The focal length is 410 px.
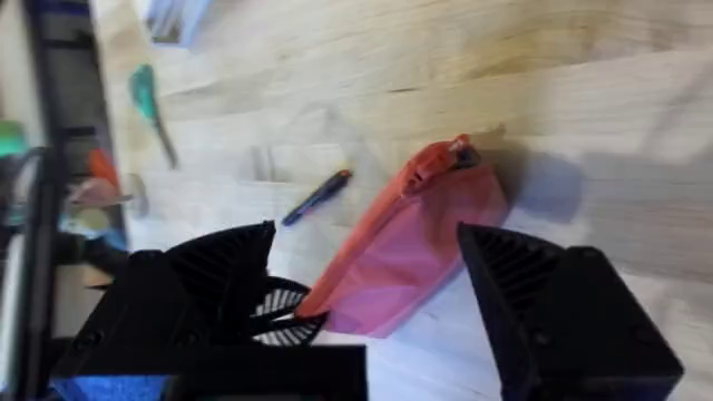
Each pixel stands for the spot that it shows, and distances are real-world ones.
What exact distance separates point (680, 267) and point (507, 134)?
5.42 inches

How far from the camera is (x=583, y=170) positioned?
27.7 cm

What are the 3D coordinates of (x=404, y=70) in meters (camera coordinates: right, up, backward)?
(0.038, 0.109, -0.359)

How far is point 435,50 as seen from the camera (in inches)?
13.21

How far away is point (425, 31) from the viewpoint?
33.9 cm

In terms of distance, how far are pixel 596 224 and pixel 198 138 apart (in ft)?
1.836

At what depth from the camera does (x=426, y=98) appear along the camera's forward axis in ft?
1.146

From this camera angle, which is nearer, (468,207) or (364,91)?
(468,207)

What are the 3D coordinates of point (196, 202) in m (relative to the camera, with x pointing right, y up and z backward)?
(-0.275, -0.013, -0.681)

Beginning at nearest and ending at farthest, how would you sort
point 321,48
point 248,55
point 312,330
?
point 312,330 < point 321,48 < point 248,55

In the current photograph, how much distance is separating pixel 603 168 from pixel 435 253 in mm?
128

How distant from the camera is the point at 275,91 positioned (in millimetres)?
488

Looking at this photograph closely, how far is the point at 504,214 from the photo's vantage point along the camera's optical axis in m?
0.315

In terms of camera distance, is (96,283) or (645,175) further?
(96,283)

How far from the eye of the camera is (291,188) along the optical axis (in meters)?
0.500

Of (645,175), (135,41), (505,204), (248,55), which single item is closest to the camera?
(645,175)

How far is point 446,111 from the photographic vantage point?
339mm

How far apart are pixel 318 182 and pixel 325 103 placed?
0.090 meters

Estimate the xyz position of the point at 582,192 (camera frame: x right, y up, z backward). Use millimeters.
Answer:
(152, 2, -280)

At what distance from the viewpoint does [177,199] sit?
733 mm

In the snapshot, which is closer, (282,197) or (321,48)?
(321,48)

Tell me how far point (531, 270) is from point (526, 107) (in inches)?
7.47

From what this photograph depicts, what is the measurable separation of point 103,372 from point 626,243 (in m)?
0.292
